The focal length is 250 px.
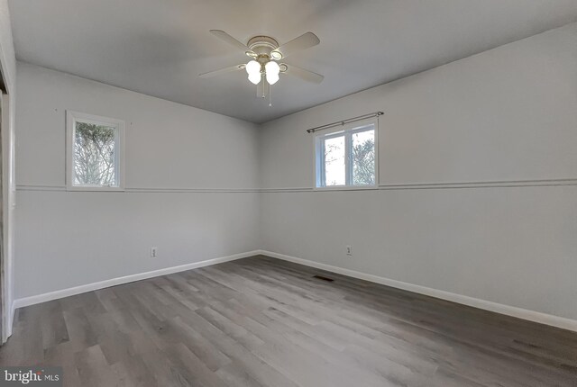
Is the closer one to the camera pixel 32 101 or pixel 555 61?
pixel 555 61

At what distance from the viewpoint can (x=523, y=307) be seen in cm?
236

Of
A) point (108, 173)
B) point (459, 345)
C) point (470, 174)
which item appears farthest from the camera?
point (108, 173)

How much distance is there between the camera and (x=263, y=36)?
2246mm

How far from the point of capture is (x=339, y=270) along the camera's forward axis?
12.5 feet

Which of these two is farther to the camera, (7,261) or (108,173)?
(108,173)

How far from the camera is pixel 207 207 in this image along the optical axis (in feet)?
14.2

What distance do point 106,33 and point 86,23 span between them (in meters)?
0.15

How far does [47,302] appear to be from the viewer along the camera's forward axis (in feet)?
9.04

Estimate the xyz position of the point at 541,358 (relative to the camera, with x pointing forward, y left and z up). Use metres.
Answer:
(1.79, -1.79, -1.17)

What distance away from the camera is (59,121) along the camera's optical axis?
9.62 feet

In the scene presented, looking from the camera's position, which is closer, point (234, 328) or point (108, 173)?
point (234, 328)

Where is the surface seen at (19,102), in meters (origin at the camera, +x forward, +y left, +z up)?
(2.69, 2.86, 0.97)

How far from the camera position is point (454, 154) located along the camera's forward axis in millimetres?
2773

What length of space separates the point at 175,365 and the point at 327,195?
289 centimetres

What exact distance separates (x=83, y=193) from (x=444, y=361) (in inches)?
158

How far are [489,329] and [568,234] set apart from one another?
1067mm

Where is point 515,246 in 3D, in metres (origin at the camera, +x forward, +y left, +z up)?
(2.41, -2.16, -0.50)

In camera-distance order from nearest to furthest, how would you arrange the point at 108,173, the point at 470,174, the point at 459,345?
the point at 459,345, the point at 470,174, the point at 108,173

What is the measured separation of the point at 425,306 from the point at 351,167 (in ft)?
6.56

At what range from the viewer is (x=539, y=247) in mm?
2295

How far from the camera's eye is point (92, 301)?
9.14ft

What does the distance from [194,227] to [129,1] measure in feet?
9.96
